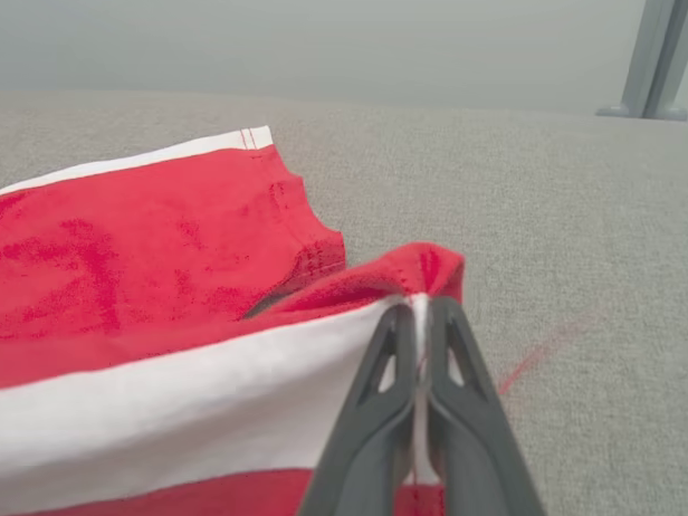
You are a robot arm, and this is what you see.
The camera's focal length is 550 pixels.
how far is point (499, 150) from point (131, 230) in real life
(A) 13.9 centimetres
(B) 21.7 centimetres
B

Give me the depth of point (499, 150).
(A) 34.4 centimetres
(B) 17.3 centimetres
A

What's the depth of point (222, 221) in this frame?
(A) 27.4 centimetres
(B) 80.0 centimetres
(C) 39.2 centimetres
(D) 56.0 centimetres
A

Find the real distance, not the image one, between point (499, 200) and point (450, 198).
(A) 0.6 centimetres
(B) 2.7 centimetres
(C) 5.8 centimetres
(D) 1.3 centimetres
B

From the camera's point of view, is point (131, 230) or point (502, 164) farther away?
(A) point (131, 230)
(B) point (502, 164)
B

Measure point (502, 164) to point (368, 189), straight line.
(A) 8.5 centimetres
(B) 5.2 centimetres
A

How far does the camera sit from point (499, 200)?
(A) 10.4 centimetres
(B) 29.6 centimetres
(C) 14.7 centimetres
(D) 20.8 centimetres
B

